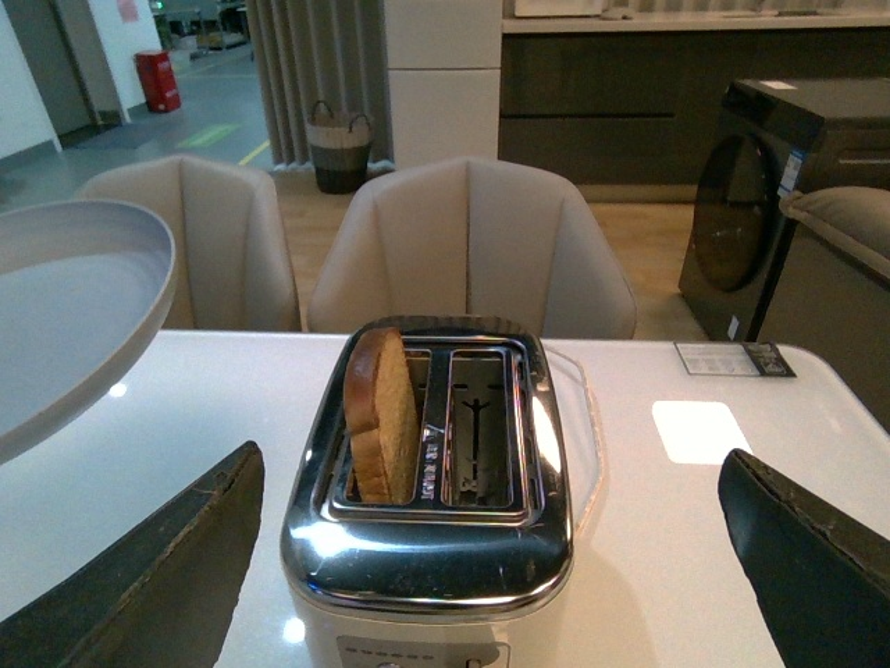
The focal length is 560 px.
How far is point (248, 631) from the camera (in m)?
0.424
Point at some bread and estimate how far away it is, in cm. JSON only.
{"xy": [378, 395], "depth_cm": 31.5}
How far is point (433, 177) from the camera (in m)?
0.885
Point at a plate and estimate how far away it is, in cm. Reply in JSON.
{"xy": [88, 284], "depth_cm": 32.7}
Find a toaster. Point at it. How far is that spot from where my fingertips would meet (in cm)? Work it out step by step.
Where the fingertips would meet: pixel (488, 464), depth ≈ 10.0 cm
Toaster: pixel (449, 578), depth ≈ 25.5 cm
Forward = object depth - fingertip depth = 25.5 - 10.0 = 15.5 cm
Right of the fingertips ≈ -0.6 cm
Down from the fingertips ≈ 8.7 cm
Distance = sqrt(forward^2 + right^2 + down^2) = sqrt(15.5^2 + (-0.6)^2 + 8.7^2) = 17.8 cm
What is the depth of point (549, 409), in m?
0.353
